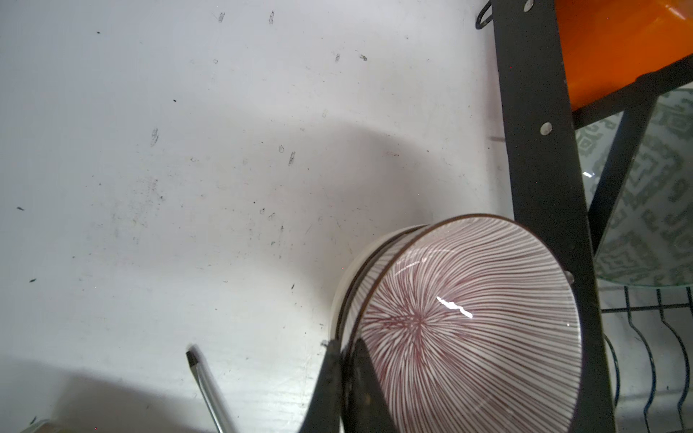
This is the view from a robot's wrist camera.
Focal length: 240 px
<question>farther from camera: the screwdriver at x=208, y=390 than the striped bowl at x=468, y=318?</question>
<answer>Yes</answer>
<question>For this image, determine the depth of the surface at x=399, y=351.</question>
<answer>About 134mm</answer>
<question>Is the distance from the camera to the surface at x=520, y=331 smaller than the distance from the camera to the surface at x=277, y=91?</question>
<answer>Yes</answer>
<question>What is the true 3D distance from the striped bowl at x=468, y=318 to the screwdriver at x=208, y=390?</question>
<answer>About 171mm</answer>
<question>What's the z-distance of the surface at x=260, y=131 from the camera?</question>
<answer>About 193mm</answer>
